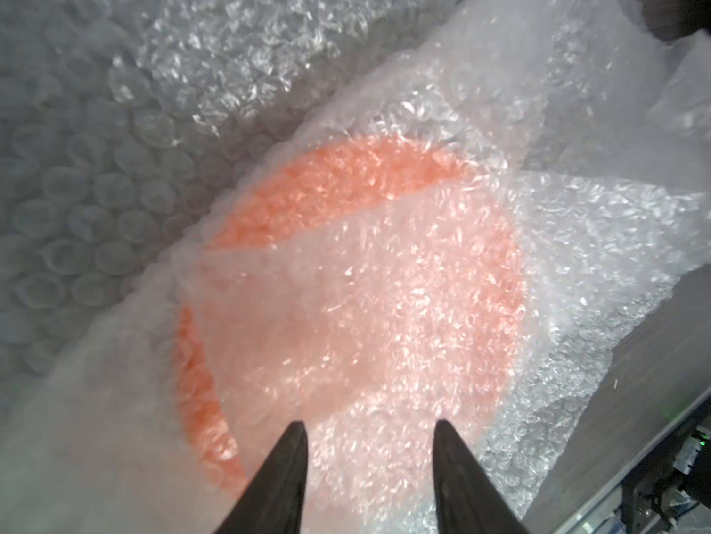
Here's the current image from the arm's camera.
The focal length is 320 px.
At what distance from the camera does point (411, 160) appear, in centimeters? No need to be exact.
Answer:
It's 12 centimeters away.
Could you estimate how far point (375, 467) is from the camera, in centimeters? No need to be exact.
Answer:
15 centimeters, roughly.
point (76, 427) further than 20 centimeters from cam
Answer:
no
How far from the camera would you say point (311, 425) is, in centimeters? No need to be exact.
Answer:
13 centimeters or so.
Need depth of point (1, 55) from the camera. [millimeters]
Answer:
Point (1, 55) sits about 84 millimeters away.
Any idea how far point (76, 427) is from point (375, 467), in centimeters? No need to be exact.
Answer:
12 centimeters or so.
